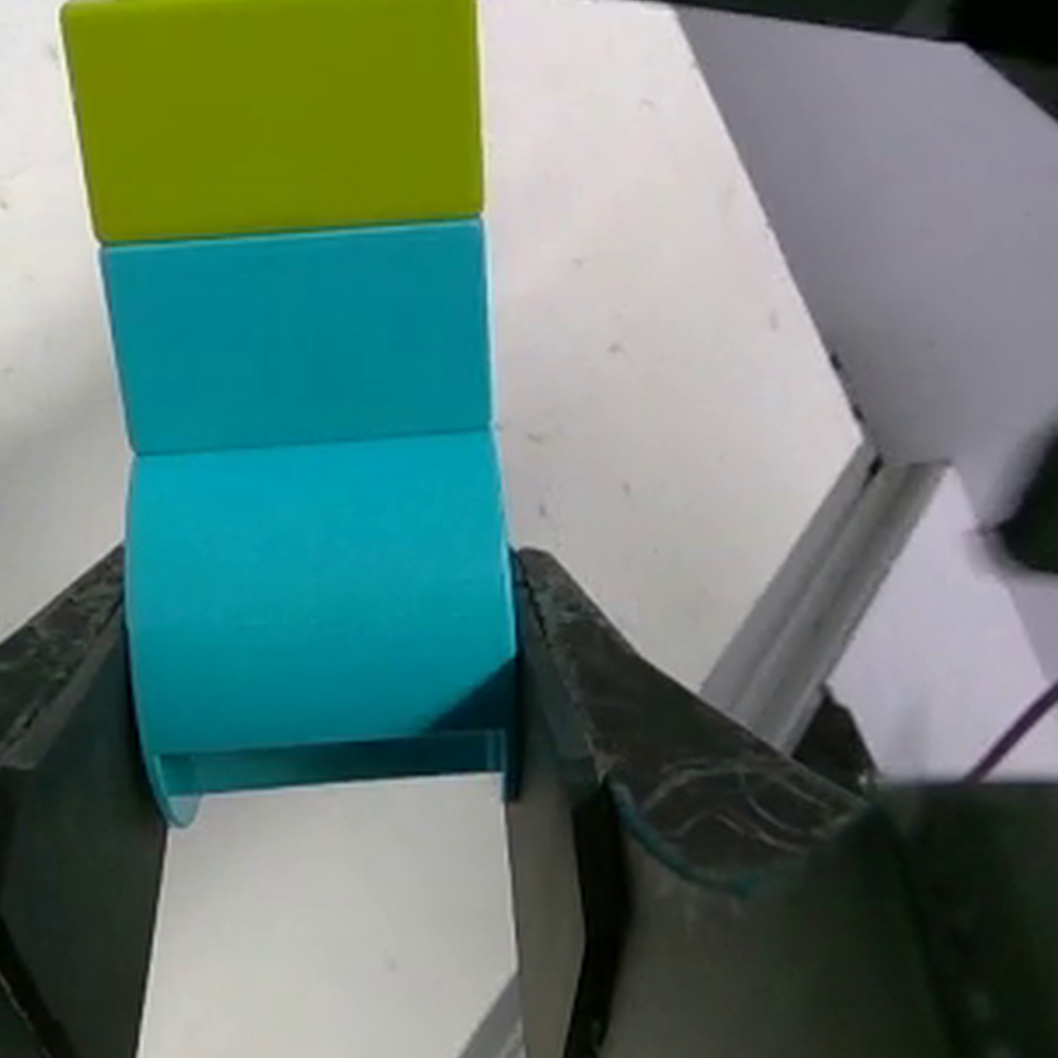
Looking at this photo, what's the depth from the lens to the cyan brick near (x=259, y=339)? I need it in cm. 11.5 cm
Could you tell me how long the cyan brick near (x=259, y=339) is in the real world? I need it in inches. 1.2 in
